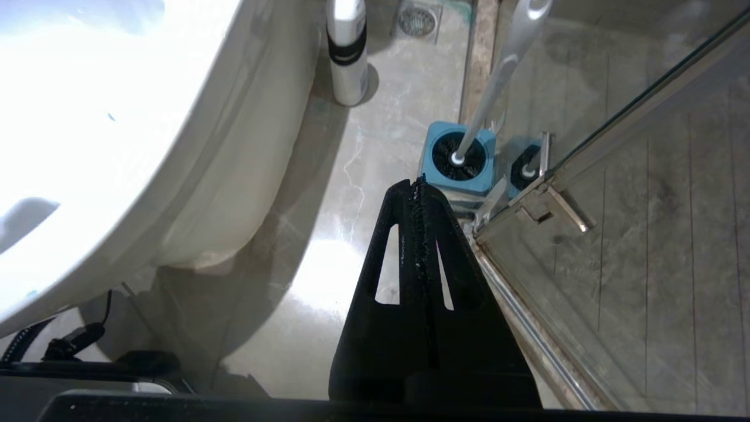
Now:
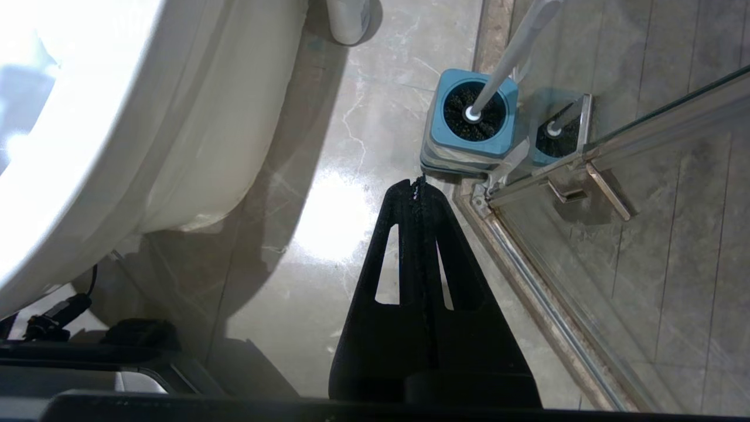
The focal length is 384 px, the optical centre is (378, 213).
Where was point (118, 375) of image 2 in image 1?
[135, 385]
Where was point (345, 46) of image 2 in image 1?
[347, 106]
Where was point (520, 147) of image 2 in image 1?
[498, 184]
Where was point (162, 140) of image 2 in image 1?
[197, 167]
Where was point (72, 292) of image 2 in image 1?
[83, 323]
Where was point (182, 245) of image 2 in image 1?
[191, 282]
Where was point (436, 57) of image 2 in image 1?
[426, 116]
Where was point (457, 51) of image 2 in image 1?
[445, 111]
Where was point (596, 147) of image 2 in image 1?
[555, 173]
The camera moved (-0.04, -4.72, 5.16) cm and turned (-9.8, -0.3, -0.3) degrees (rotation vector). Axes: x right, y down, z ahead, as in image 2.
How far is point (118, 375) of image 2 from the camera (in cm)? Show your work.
Same point in image 1: (135, 385)
Lens distortion: small
Without the rotation = (135, 385) rotated by (9.8, 0.3, 0.3) degrees = (151, 310)
Shift in y = 310 − 375 = -65 px
Pixels from centre = 310 − 213 = 97 px
Depth = (focal length × move down − pixels from centre × move ahead) / shift = (384 × (-4.72) − 97 × 5.16) / (-65) = (-1812.48 − 500.52) / (-65) = -2313 / (-65) = 35.6 cm
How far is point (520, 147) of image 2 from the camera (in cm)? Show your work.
Same point in image 1: (498, 184)
Lens distortion: small
Without the rotation = (498, 184) rotated by (9.8, 0.3, 0.3) degrees = (504, 117)
Shift in y = 117 − 147 = -30 px
Pixels from centre = 117 − 213 = -96 px
Depth = (focal length × move down − pixels from centre × move ahead) / shift = (384 × (-4.72) − (-96) × 5.16) / (-30) = (-1812.48 − (-495.36)) / (-30) = -1317.12 / (-30) = 43.9 cm
